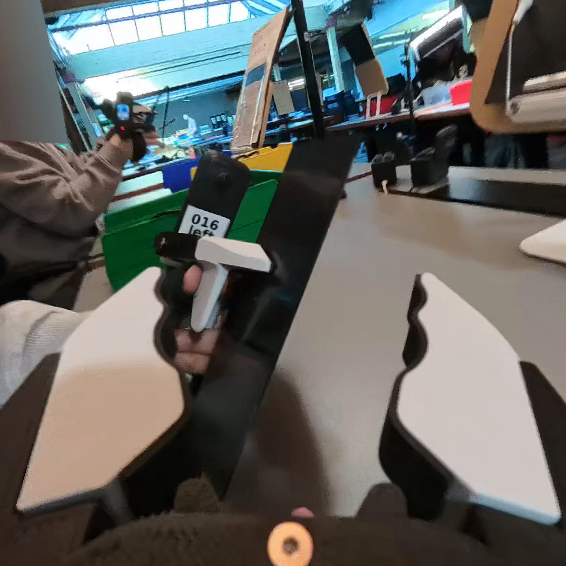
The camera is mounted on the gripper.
[INFO] the surface at 189,339 camera range: 0.26 meters
[INFO] the surface at 442,302 compared to the surface at 79,202, nearer: the surface at 442,302
[INFO] direct distance the surface at 118,193–the surface at 266,40: 0.79 meters
[INFO] depth at the surface at 110,426: 0.07 meters
[INFO] the surface at 514,171 depth value: 0.64 meters
[INFO] the surface at 442,302 → the surface at 514,171 length: 0.67 meters
